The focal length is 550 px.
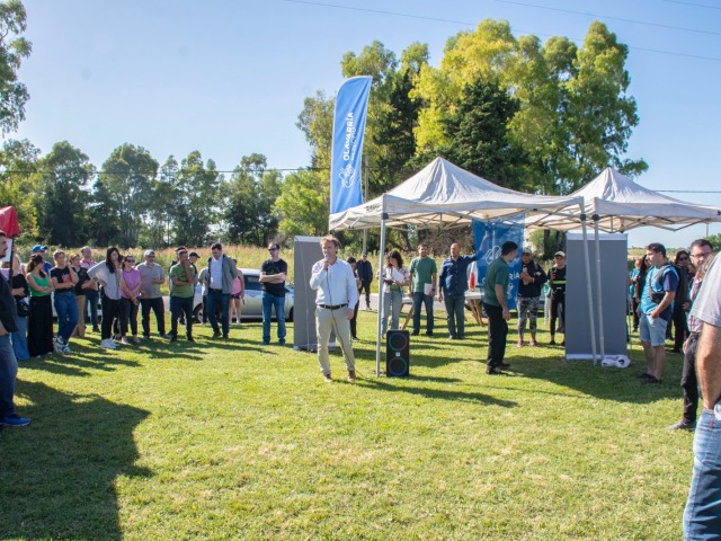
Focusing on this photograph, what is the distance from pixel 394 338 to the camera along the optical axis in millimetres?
7703

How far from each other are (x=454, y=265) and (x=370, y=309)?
7244 mm

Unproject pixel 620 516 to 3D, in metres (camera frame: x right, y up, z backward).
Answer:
(1.71, -1.62, -3.63)

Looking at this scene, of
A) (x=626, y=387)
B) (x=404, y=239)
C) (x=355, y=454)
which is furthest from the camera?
(x=404, y=239)

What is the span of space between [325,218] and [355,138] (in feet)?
110

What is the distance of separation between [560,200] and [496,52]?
2866cm

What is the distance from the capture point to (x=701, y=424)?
240cm

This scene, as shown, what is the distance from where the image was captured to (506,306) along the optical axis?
7.52m

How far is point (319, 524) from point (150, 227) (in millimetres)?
73206

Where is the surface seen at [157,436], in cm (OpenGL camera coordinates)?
(-189, -155, -512)

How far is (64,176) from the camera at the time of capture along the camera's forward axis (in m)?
62.1

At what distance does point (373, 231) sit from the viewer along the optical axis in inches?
1518

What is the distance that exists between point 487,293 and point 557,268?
3.54m

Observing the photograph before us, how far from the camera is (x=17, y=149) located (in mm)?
34750

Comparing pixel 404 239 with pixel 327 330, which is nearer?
pixel 327 330

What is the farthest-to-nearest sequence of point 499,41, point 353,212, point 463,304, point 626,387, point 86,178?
1. point 86,178
2. point 499,41
3. point 463,304
4. point 353,212
5. point 626,387

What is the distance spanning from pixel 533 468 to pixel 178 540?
2717 millimetres

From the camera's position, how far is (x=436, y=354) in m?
9.70

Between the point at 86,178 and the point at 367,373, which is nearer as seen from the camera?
the point at 367,373

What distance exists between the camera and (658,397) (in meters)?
6.69

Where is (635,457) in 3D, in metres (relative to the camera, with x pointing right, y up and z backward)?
(2.35, -1.59, -4.69)

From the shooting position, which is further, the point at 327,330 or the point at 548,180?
the point at 548,180

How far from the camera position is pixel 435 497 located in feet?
12.8
